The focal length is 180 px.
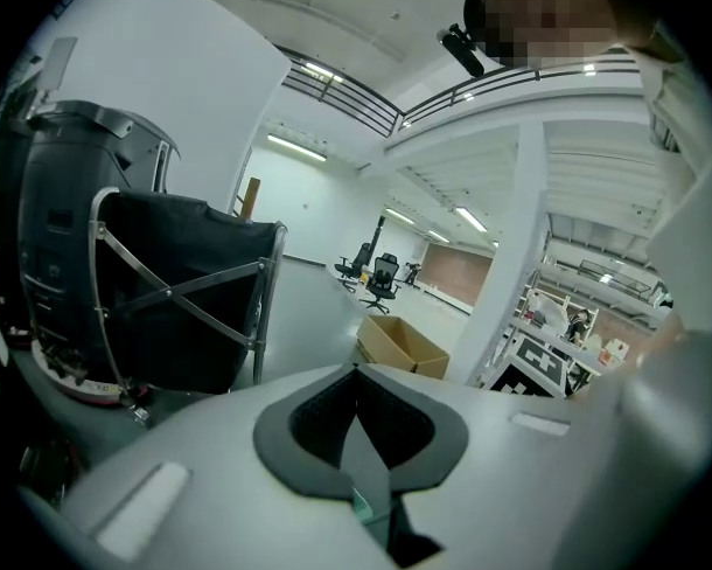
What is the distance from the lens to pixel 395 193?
4325 millimetres

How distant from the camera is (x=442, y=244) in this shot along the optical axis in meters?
5.21

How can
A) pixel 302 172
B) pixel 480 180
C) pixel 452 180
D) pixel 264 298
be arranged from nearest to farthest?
pixel 264 298, pixel 480 180, pixel 452 180, pixel 302 172

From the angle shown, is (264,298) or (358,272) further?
(358,272)

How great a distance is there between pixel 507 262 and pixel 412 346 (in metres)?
1.00

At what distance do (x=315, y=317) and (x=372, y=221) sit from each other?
343.0cm

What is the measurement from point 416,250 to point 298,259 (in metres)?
3.58

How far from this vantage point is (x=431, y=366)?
1.01 metres

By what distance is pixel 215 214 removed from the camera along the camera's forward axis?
84.3 cm

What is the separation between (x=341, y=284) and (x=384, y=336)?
92.65 inches

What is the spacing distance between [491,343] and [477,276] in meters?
4.22

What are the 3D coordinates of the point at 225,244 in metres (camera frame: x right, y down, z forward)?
(-0.296, -0.090, 0.342)

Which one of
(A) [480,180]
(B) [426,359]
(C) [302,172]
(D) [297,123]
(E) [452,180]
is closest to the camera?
(B) [426,359]

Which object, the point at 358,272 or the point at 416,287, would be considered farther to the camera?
the point at 416,287

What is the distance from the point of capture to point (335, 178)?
363.4 cm

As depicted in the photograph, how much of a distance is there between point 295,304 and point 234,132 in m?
1.61

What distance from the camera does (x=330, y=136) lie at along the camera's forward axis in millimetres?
2334

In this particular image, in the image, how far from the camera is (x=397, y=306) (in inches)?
154.02

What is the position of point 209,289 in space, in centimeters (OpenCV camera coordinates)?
(-34.3, 1.2, 34.4)

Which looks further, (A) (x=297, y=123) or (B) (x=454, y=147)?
(A) (x=297, y=123)

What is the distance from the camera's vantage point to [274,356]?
3.351ft

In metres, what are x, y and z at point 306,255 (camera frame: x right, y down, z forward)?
(-1.162, -0.697, 4.002)

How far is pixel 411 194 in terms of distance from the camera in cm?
406.0
